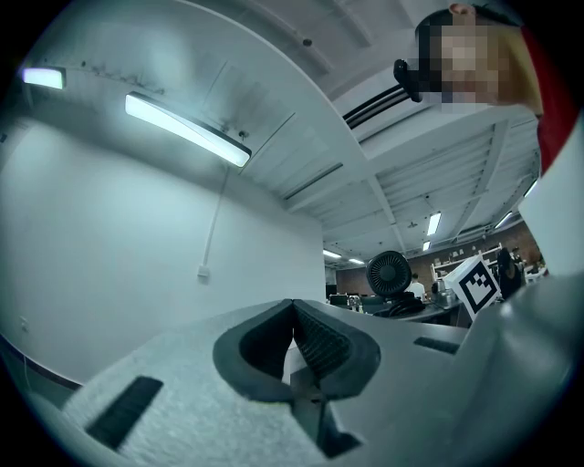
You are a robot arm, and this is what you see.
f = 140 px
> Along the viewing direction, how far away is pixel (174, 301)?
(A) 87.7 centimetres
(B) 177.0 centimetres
A
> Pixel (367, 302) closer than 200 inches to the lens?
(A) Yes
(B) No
A
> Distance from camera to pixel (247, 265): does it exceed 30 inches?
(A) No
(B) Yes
B
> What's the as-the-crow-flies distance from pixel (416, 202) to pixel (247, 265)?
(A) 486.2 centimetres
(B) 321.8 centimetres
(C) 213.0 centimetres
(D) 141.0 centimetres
B
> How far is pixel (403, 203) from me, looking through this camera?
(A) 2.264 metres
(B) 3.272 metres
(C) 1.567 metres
A
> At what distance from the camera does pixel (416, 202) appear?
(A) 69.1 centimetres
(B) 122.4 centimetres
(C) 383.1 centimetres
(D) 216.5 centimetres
D
